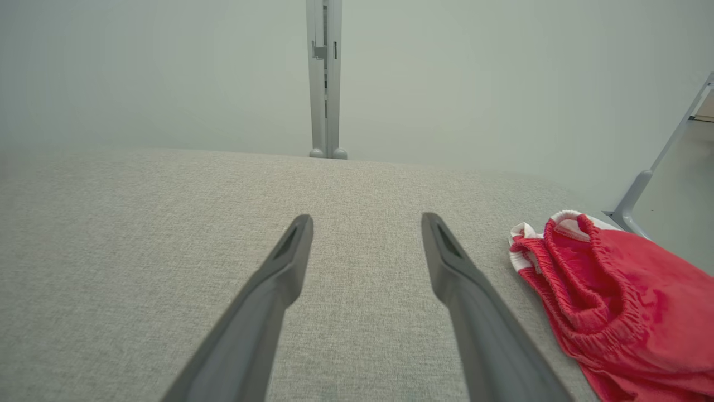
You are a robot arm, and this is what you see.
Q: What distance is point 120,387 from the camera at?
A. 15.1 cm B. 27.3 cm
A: A. 15.1 cm
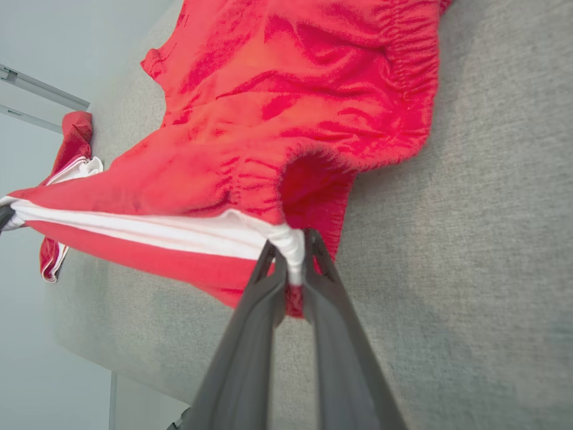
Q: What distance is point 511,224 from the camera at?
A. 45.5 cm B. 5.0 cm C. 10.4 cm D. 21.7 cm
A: C. 10.4 cm
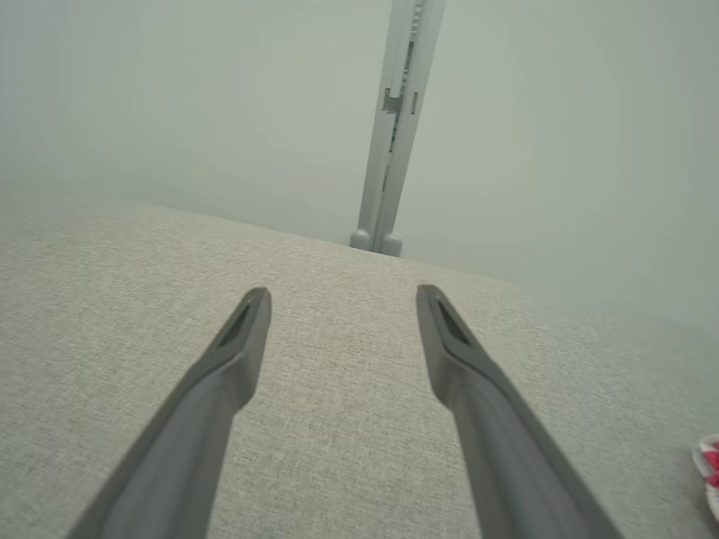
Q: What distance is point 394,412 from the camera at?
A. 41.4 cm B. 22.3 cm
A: B. 22.3 cm
